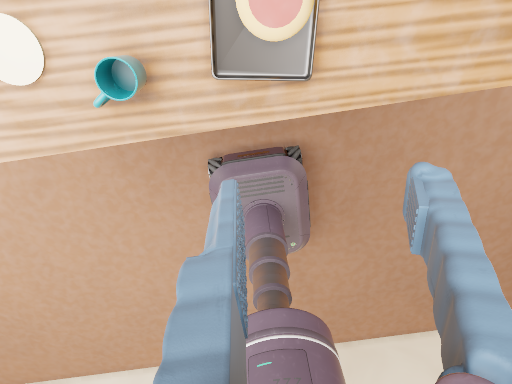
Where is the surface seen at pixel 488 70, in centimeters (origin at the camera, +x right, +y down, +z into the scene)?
(39.1, -20.4, 51.1)

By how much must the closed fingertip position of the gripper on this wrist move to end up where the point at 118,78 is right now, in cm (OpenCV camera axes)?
(-21.0, -18.8, 28.2)

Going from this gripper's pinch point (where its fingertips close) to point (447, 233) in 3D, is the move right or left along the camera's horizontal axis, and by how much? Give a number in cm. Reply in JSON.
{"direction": "right", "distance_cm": 8.9}

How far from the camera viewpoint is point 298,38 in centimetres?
47.2

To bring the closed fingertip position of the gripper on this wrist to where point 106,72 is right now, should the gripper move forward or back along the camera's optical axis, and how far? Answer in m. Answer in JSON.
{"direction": "forward", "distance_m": 0.260}

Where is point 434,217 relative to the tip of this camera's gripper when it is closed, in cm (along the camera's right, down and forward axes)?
(9.2, 0.5, -6.3)

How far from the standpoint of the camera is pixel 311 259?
5.711 feet

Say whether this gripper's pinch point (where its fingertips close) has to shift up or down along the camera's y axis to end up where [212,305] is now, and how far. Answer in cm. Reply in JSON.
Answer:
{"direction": "down", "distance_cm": 3.3}

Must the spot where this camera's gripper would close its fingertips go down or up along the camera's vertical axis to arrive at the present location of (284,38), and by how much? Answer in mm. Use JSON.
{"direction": "up", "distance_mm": 242}

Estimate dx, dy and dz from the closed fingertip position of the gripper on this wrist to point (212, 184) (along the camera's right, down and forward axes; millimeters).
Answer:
(-176, -39, 1097)

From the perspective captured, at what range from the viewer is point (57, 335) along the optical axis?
1.950m

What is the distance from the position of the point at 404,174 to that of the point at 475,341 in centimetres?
157.4

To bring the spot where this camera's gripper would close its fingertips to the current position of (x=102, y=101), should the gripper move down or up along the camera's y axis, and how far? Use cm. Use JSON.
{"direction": "up", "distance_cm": 14.2}

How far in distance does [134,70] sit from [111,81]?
0.069 m

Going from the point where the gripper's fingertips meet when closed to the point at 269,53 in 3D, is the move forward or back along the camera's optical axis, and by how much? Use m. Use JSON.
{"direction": "forward", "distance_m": 0.277}

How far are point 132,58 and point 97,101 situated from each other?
0.084m

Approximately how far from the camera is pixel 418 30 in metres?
0.477

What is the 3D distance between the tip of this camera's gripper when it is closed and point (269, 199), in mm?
1106

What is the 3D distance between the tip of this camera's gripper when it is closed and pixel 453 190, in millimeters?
120

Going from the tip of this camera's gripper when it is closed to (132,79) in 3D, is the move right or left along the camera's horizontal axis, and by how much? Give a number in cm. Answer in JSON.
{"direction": "left", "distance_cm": 18.8}
